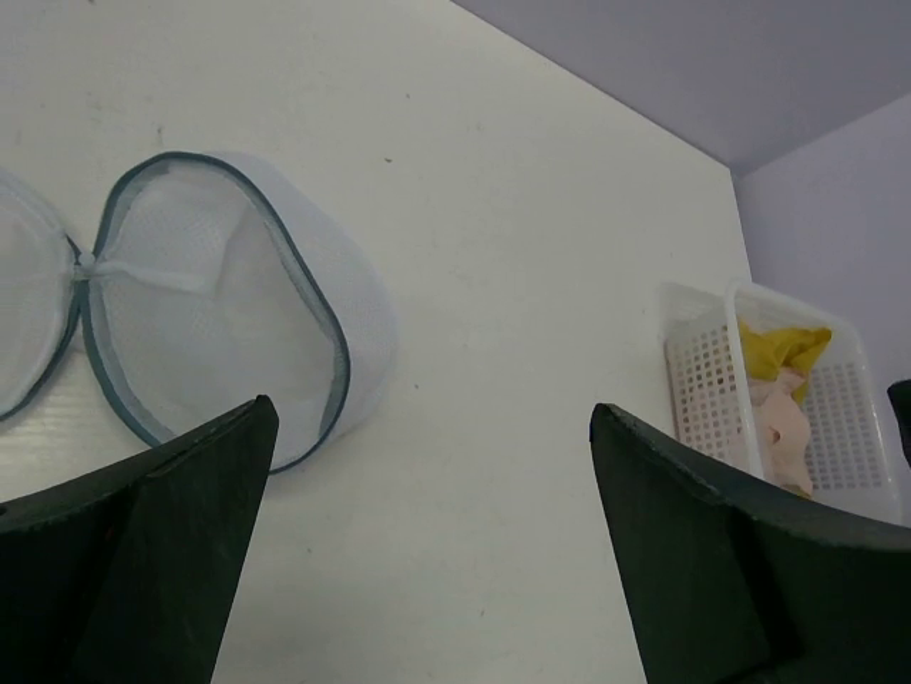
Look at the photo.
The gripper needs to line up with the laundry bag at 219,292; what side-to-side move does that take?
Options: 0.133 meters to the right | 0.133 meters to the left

0.133 meters to the left

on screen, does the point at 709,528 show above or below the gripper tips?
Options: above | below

below

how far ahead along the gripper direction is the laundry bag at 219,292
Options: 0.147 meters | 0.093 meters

0.147 meters

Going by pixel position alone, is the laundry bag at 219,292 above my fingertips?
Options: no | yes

yes

